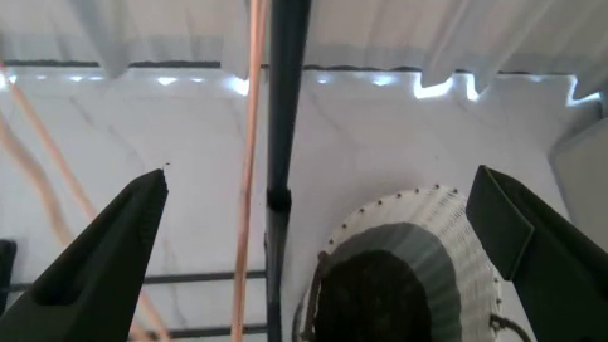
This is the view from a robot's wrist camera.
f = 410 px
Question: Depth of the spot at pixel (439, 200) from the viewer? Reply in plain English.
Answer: The distance from the camera to the spot at pixel (439, 200) is 79 cm.

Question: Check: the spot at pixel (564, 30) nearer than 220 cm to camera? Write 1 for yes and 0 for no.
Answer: 1

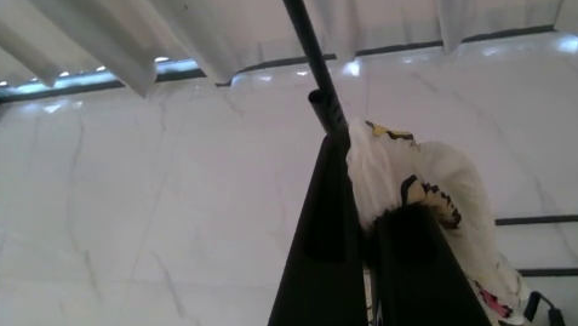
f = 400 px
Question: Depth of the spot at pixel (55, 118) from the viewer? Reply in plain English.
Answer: The distance from the camera to the spot at pixel (55, 118) is 204 cm.

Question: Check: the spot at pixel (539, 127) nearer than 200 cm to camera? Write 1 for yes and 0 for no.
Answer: 1

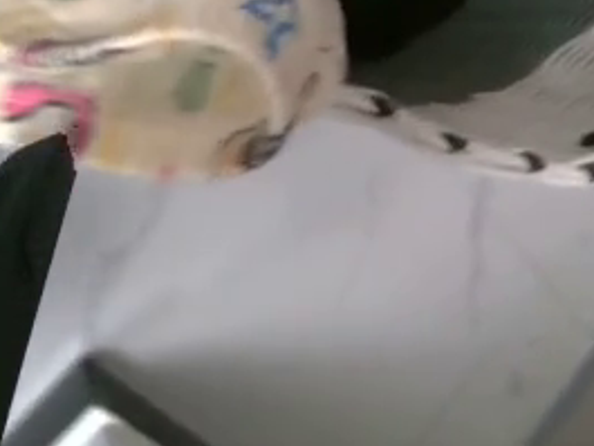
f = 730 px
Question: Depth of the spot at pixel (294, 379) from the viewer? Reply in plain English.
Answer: The distance from the camera to the spot at pixel (294, 379) is 82 cm.

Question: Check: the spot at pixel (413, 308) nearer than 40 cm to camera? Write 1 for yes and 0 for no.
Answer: 0

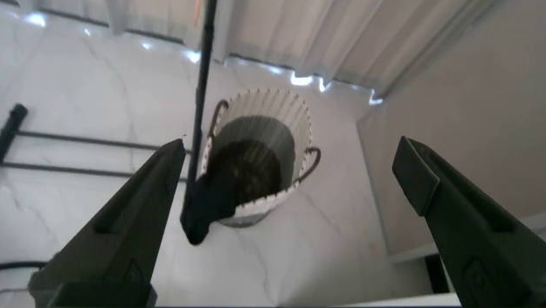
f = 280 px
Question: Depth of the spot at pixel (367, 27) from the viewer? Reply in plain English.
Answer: The distance from the camera to the spot at pixel (367, 27) is 150 cm.

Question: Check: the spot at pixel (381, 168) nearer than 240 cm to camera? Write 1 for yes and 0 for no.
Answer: 1

